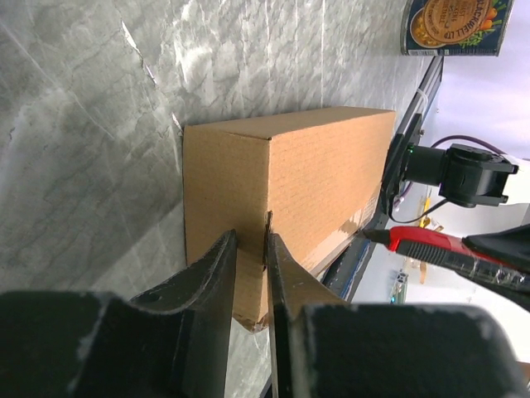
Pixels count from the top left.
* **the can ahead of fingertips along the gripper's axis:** 12.8in.
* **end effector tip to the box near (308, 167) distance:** 1.8in.
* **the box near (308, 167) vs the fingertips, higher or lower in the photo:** Higher.
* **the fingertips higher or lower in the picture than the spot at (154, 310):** Higher.
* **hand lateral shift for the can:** 8.2in to the right.
